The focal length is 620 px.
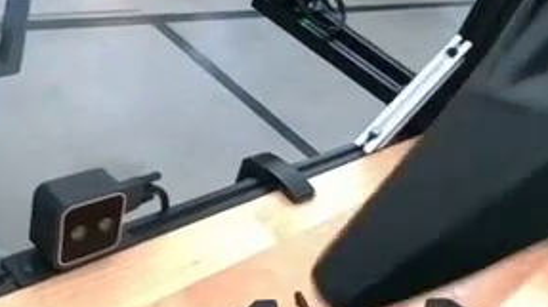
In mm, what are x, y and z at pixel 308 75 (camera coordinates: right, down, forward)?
(142, -310, 2537)

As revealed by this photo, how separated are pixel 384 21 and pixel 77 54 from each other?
1.775 meters

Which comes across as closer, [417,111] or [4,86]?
[417,111]

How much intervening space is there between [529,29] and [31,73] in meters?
1.978

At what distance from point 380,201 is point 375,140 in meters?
0.528

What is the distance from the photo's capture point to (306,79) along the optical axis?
251.2 centimetres

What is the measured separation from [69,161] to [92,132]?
16.1 centimetres

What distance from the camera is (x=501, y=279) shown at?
19.98 inches

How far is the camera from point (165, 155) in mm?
1798

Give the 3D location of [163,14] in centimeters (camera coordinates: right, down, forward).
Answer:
(-44.1, -55.1, 254.6)

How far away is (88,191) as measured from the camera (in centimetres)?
35.3

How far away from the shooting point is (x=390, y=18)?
11.175 ft

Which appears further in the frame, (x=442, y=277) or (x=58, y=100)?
(x=58, y=100)

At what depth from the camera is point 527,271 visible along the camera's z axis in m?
0.529

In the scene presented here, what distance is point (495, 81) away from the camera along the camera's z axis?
0.096m

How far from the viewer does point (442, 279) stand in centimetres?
7.7

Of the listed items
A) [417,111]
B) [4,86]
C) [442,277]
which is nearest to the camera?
[442,277]

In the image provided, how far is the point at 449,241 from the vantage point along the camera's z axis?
2.99 inches

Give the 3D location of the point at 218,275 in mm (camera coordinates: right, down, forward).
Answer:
(-36, 82, 404)

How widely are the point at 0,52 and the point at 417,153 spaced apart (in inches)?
48.07

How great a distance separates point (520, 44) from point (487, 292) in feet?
1.405

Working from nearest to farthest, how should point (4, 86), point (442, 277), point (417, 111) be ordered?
point (442, 277) < point (417, 111) < point (4, 86)
